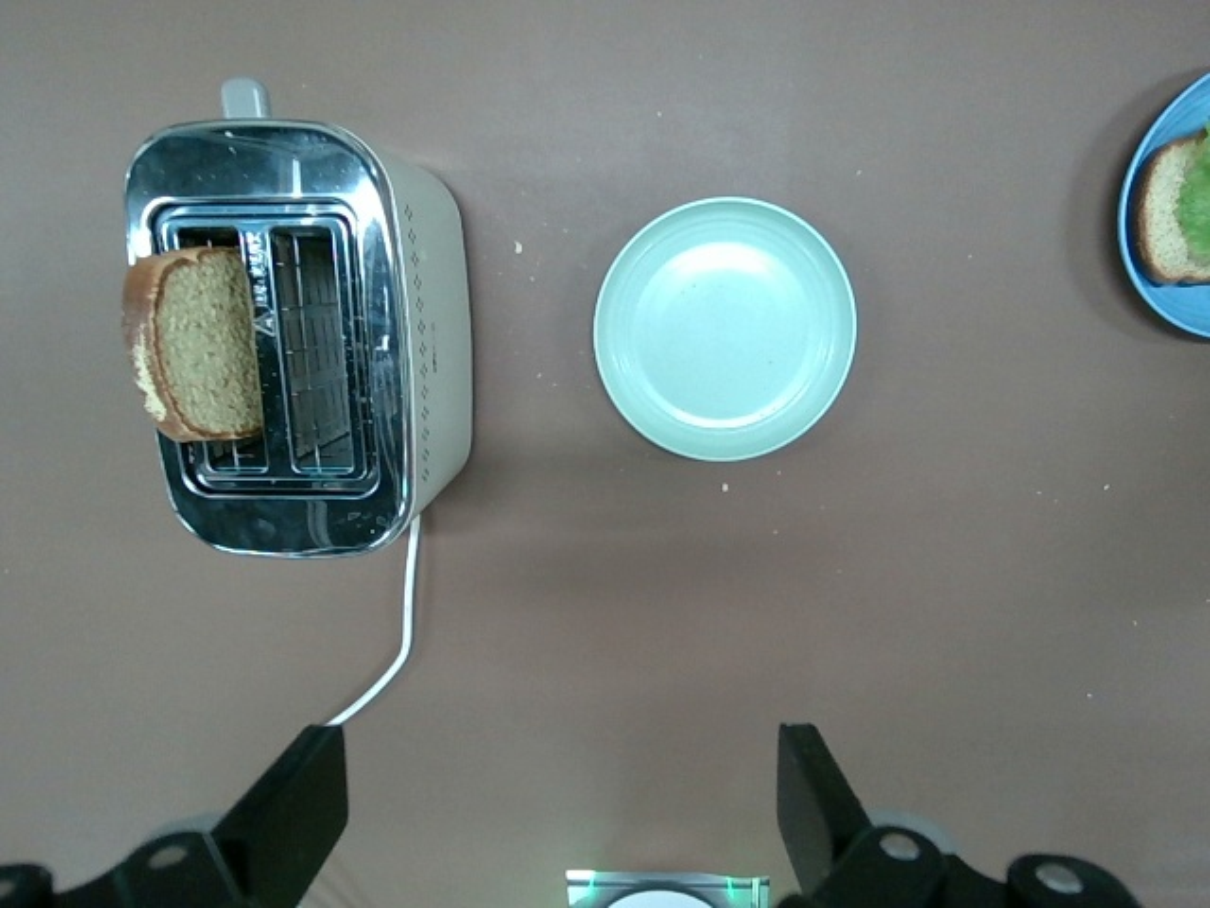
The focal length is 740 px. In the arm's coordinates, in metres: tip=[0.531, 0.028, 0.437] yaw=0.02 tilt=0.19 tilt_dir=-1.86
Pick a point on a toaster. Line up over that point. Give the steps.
Toaster: pixel (346, 235)
Where the gripper would land: (628, 396)
Gap right in the image ≈ -0.145 m
Gap up in the image ≈ 0.121 m
Image right, in the arm's axes = (cos(yaw), sin(yaw)) = (cos(0.02), sin(0.02)) = (1.000, 0.020)
Image up, in the arm's axes = (-sin(yaw), cos(yaw)) = (-0.020, 1.000)
Move = gap right · image right + gap up · image up = -0.145 · (1.000, 0.020) + 0.121 · (-0.020, 1.000) = (-0.147, 0.118) m
Target = tip + move = (0.531, 0.028) + (-0.147, 0.118) = (0.384, 0.146) m
Distance to move = √((-0.147)² + 0.118²) = 0.189 m
Already lined up (within 0.02 m)? 0.189 ≥ 0.02, so no
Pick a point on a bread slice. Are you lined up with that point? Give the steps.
Bread slice: pixel (186, 301)
Where the gripper would land: (628, 396)
Gap right in the image ≈ -0.224 m
Gap up in the image ≈ 0.089 m
Image right, in the arm's axes = (cos(yaw), sin(yaw)) = (cos(0.02), sin(0.02)) = (1.000, 0.020)
Image up, in the arm's axes = (-sin(yaw), cos(yaw)) = (-0.020, 1.000)
Move = gap right · image right + gap up · image up = -0.224 · (1.000, 0.020) + 0.089 · (-0.020, 1.000) = (-0.226, 0.085) m
Target = tip + move = (0.531, 0.028) + (-0.226, 0.085) = (0.305, 0.113) m
Distance to move = √((-0.226)² + 0.085²) = 0.241 m
Lined up (within 0.02 m)? 0.241 ≥ 0.02, so no
